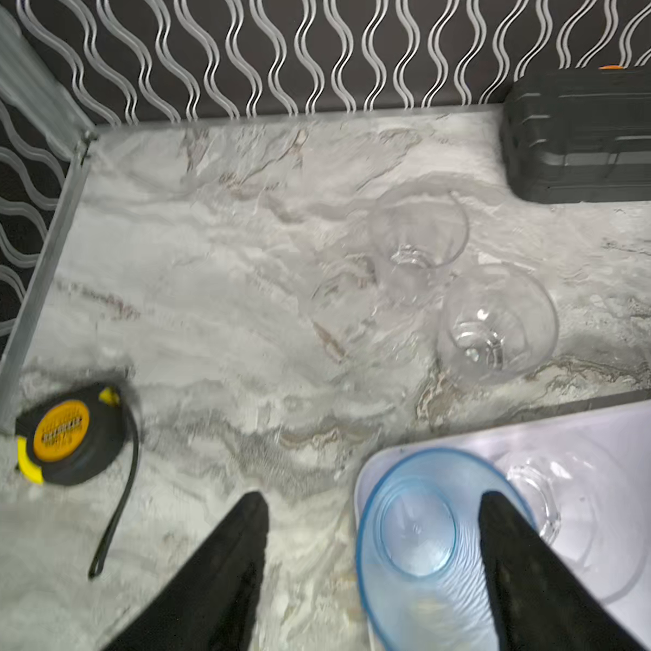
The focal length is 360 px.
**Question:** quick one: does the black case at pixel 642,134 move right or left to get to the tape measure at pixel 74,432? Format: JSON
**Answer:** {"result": "left"}

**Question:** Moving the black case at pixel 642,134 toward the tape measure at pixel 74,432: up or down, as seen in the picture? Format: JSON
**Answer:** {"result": "down"}

